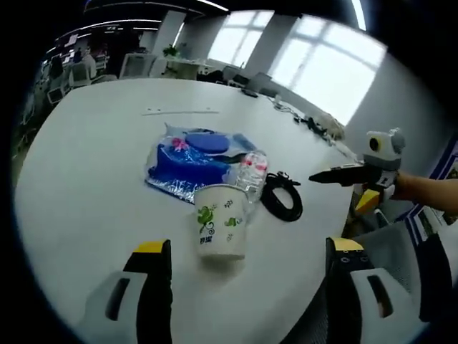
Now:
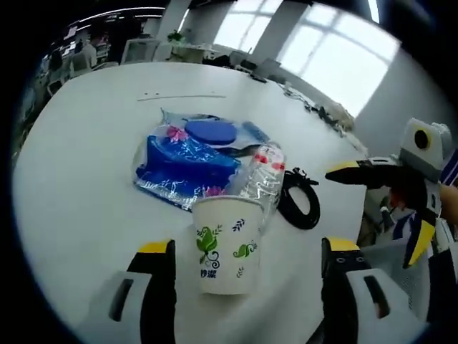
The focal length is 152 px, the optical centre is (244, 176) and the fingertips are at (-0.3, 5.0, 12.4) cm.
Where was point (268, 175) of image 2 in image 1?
[252, 174]
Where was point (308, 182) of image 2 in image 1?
[290, 183]
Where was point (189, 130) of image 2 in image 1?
[189, 142]
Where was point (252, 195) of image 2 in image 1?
[240, 189]
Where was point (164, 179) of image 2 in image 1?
[171, 178]
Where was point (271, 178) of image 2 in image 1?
[255, 176]
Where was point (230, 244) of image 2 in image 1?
[222, 217]
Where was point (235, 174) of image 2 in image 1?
[227, 174]
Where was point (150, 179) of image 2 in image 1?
[159, 178]
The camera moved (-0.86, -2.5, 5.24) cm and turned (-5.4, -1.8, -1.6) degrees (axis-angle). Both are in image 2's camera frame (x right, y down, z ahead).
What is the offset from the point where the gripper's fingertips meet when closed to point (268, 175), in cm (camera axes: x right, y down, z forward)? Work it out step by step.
Match in image 1: (252, 174)
Lens distortion: small
Without the rotation = (252, 174) rotated by (5.4, 1.8, 1.6) degrees = (257, 160)
Disparity in y = 160 - 175 = -15 px
Pixels from centre = 160 - 176 = -16 px
Depth = (focal length * move down - pixels from centre * move ahead) / disparity = (152 * (-2.5) - (-16) * 5.24) / (-15) = (-380 - (-83.84)) / (-15) = -296.16 / (-15) = 19.7 cm
Right of the camera = (x - centre x) * depth / focal length = (268 - 244) * 19.7 / 152 = 3.1 cm
Down from the camera = (y - centre y) * depth / focal length = (175 - 176) * 19.7 / 152 = -0.1 cm
Offset = (right, down, depth) - fingertips = (3.1, -0.1, 19.7) - (-0.3, 5.0, 12.4) = (3.4, -5.1, 7.3) cm
If I closed now, would that point be between the fingertips? no
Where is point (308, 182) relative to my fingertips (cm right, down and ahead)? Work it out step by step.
Match in image 1: (290, 183)
Lens distortion: too large to triangulate
Estimated depth ~ 28.5 cm
Right of the camera ~ 12.8 cm
Down from the camera ~ 1.1 cm
Offset = (right, down, depth) - fingertips = (12.8, 1.1, 28.5) - (-0.3, 5.0, 12.4) = (13.1, -3.9, 16.1) cm
If I closed now, would that point be between the fingertips? no
